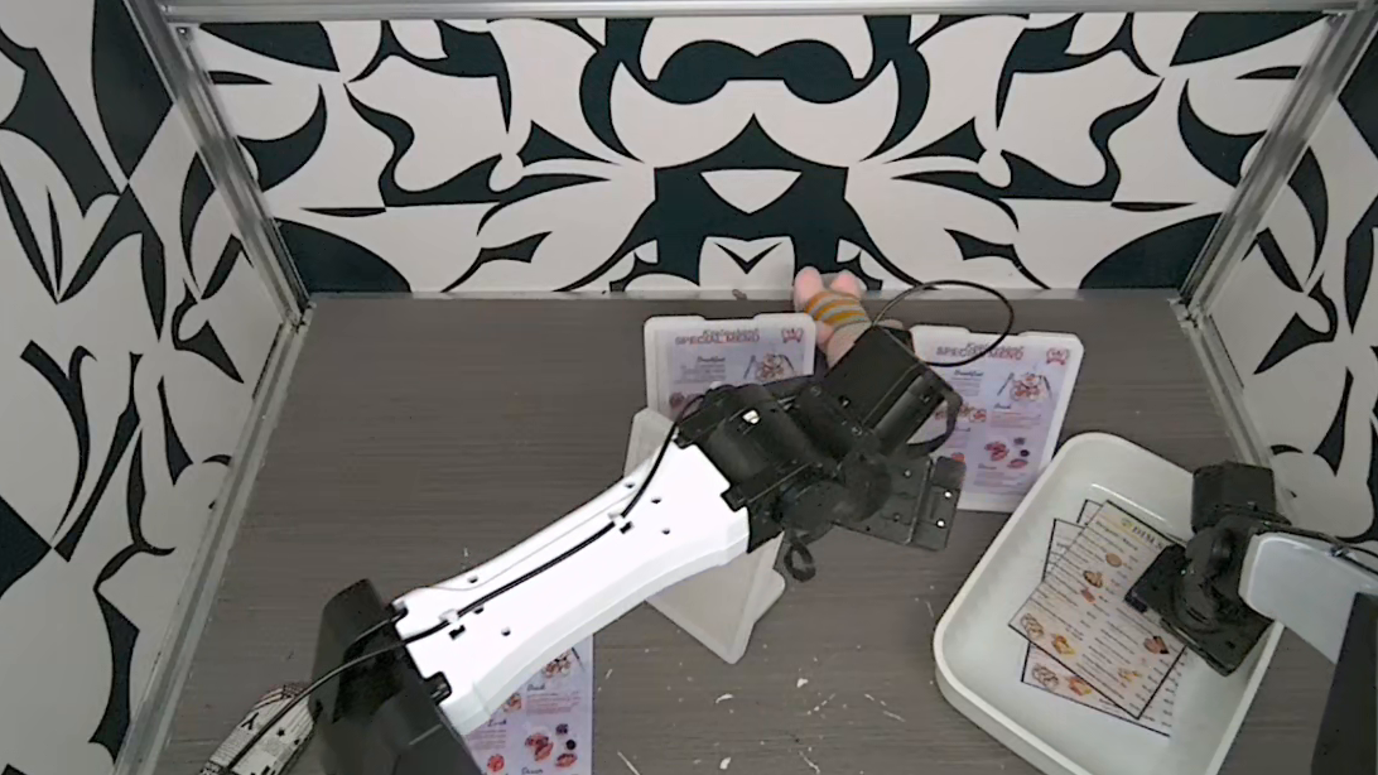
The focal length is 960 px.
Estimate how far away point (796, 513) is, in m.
0.527
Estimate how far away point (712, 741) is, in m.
0.877
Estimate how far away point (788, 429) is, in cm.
54.0
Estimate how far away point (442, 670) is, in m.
0.445
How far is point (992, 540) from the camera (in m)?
0.925
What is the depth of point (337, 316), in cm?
123.5
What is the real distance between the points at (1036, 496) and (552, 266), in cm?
65.5
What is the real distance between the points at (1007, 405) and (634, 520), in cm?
57.1
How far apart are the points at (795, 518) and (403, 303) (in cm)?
86.8
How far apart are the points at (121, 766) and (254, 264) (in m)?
0.585
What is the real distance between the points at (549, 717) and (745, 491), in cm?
49.5
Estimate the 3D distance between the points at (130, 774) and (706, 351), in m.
0.675
